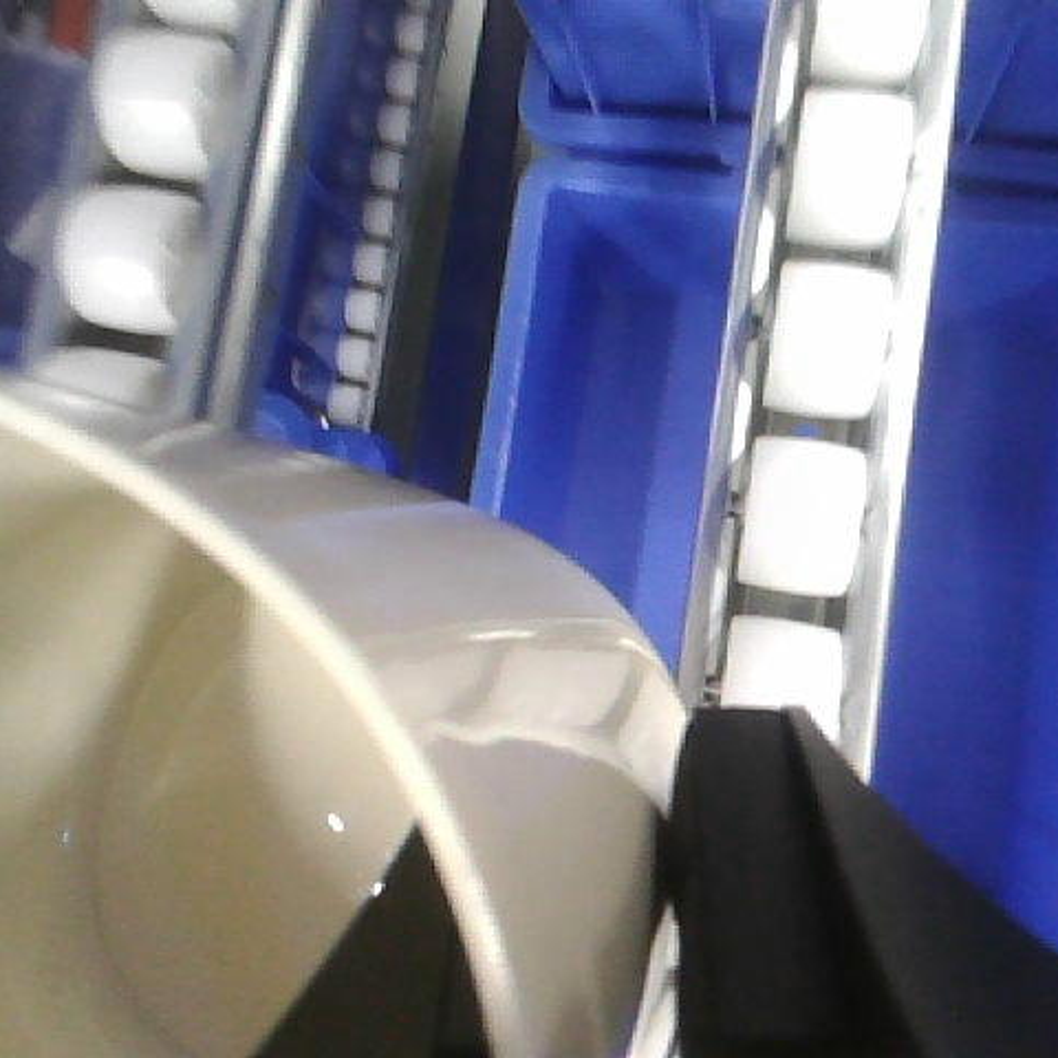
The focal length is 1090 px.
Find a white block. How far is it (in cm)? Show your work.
Location: (805, 497)
Opposite edges: (793, 594), (814, 441)
Size in pixels = sqrt((814 - 793)^2 + (594 - 441)^2) = 154 px
Actual size: about 3.2 cm
Distance = focal length * actual size / size in pixels = 1090 * 3.2 / 154 = 22.6 cm
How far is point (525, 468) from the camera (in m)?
0.638
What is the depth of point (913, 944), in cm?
7.3
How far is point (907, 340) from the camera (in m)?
0.233
